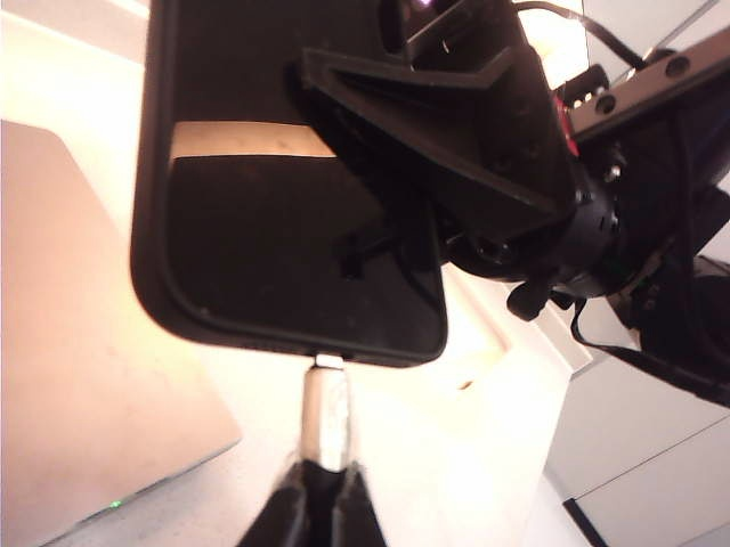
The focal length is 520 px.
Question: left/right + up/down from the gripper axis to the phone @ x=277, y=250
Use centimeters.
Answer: About 1.1 cm to the left and 3.3 cm up.

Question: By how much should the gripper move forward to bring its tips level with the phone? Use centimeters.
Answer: Approximately 2.9 cm.

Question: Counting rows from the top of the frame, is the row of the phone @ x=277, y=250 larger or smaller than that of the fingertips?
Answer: The row number is smaller for the phone @ x=277, y=250.

